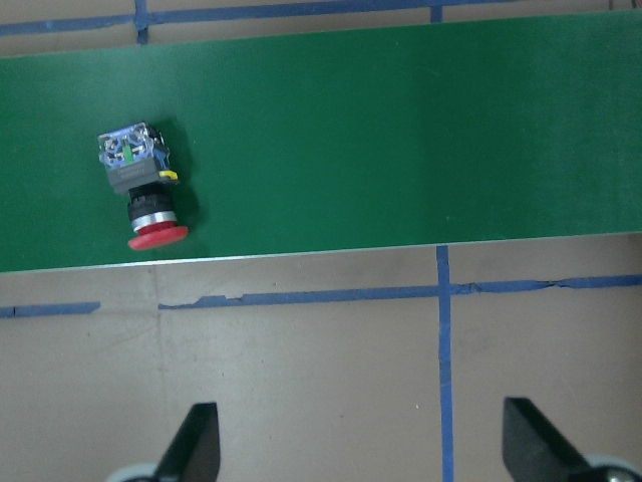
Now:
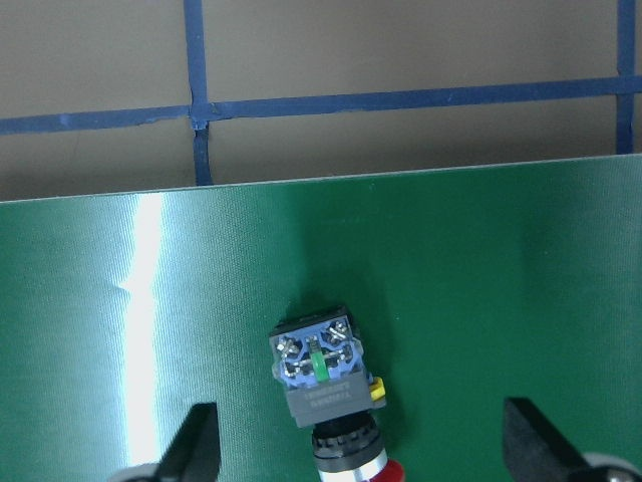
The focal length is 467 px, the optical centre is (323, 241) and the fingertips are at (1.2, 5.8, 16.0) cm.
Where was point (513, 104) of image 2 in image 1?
[357, 14]
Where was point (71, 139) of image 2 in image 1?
[54, 38]
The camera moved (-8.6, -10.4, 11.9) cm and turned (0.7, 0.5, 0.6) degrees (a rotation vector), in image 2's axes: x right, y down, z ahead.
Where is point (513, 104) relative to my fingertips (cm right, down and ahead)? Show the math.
Same point in image 1: (357, 14)
Lens distortion: small
With the camera's turn undone = (357, 14) rotated by (-0.7, -0.5, -0.6) degrees = (350, 21)
Disparity in x = 350 - 513 = -163 px
Pixels from centre = 350 - 323 = 27 px
Depth = (focal length × move right - pixels from centre × move ahead) / disparity = (467 × (-8.6) - 27 × 11.9) / (-163) = (-4016.2 - 321.3) / (-163) = -4337.5 / (-163) = 26.6 cm
Right of the camera = (x - centre x) × depth / focal length = (513 - 323) × 26.6 / 467 = 10.8 cm
Down from the camera = (y - centre y) × depth / focal length = (104 - 241) × 26.6 / 467 = -7.8 cm
From the fingertips = (right, down, depth) - fingertips = (10.8, -7.8, 26.6) - (1.2, 5.8, 16.0) = (9.6, -13.6, 10.6) cm
Would closing now pinch that exact spot? no
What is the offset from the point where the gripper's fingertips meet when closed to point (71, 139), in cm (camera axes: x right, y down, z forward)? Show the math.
Same point in image 1: (54, 38)
Lens distortion: small
With the camera's turn undone = (54, 38) rotated by (-0.7, -0.5, -0.6) degrees = (48, 47)
Disparity in y = 47 - 139 = -92 px
Pixels from centre = 47 - 241 = -194 px
Depth = (focal length × move down - pixels from centre × move ahead) / disparity = (467 × (-10.4) - (-194) × 11.9) / (-92) = (-4856.8 - (-2308.6)) / (-92) = -2548.2 / (-92) = 27.7 cm
Right of the camera = (x - centre x) × depth / focal length = (71 - 323) × 27.7 / 467 = -14.9 cm
Down from the camera = (y - centre y) × depth / focal length = (139 - 241) × 27.7 / 467 = -6.1 cm
From the fingertips = (right, down, depth) - fingertips = (-14.9, -6.1, 27.7) - (1.2, 5.8, 16.0) = (-16.1, -11.9, 11.7) cm
Would closing now pinch that exact spot? no
